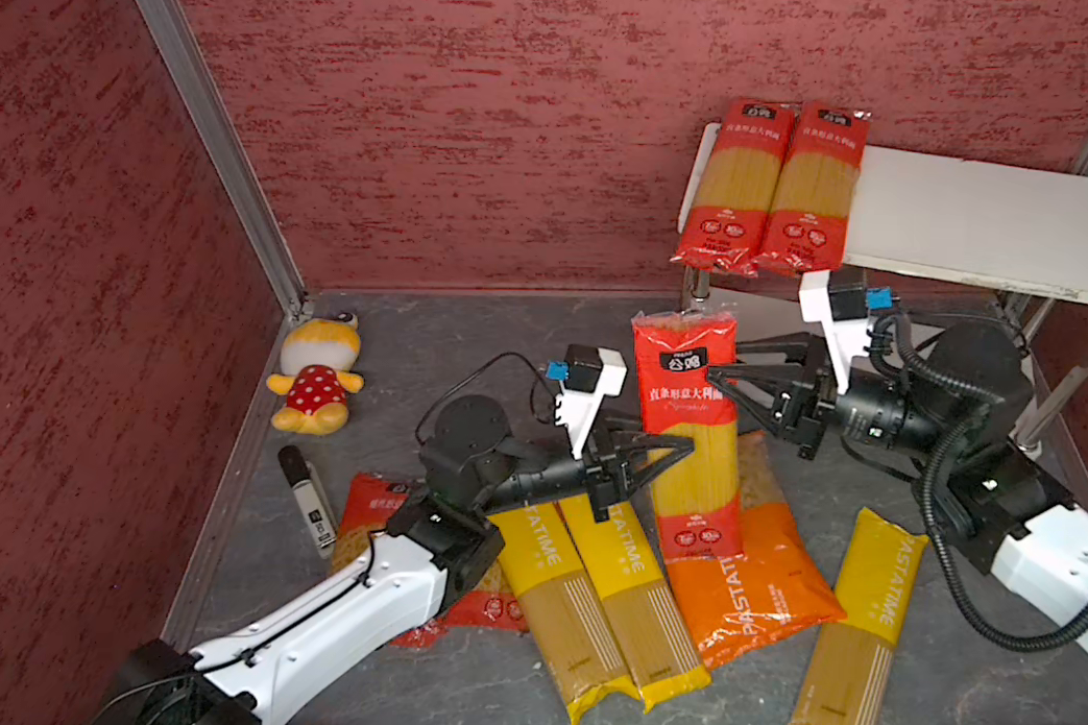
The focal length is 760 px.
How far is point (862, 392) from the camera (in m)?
0.590
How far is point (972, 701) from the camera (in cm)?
84.5
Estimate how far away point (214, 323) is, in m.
1.041
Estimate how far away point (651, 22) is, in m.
0.907
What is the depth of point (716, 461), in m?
0.688
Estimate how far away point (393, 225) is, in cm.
116.1
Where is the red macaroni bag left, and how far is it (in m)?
(490, 604), 0.870 m
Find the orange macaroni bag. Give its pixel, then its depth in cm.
(772, 587), 88.2 cm
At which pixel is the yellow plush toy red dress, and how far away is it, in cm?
(317, 379), 104.4 cm
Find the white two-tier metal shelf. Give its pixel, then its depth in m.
(1015, 235), 1.327 m
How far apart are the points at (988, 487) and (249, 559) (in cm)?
84.5
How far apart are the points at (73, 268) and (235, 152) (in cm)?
34.0
